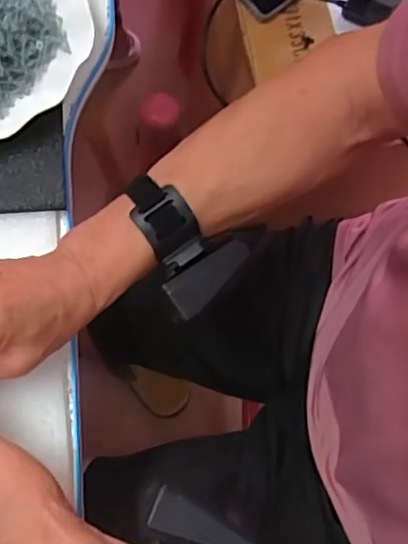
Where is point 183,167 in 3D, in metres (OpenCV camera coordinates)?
(-0.014, -0.069, 0.405)

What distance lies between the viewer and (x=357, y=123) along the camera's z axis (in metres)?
0.406

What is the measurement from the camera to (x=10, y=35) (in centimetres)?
42.8

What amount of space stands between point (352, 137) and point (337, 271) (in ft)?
0.541

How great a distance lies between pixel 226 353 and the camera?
59.7 centimetres

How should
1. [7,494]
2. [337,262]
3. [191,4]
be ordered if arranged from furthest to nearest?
[191,4], [337,262], [7,494]

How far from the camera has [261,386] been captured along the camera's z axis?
61.5cm

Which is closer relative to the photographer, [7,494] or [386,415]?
[7,494]

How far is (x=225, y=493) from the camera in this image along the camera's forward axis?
0.545 m

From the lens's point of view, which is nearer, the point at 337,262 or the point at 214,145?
the point at 214,145

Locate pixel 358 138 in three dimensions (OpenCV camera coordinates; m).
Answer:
(0.100, -0.087, 0.415)

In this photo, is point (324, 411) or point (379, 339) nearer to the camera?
point (379, 339)

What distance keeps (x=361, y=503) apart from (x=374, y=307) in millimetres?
148

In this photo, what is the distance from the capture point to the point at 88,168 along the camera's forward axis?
100.2 cm

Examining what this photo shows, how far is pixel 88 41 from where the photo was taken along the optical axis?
0.460m

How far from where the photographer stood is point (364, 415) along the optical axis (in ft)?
1.438

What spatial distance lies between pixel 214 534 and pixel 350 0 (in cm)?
61.4

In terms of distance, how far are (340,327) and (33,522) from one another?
284 mm

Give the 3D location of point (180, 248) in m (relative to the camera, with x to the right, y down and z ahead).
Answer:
(-0.017, -0.016, 0.418)

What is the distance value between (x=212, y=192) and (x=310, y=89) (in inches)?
3.45

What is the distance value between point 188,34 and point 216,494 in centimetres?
92.0

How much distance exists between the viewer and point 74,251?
40.3 cm

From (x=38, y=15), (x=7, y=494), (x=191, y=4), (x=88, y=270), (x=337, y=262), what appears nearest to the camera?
(x=7, y=494)
